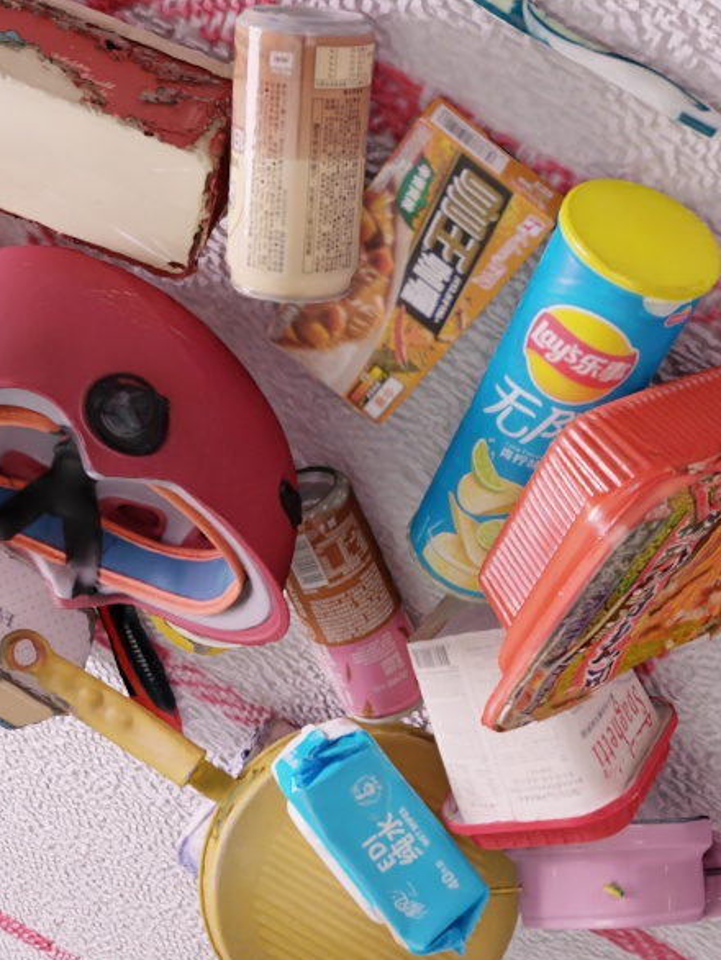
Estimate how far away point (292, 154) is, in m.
0.617
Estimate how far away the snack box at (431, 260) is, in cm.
70.0
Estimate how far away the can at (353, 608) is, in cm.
83.7
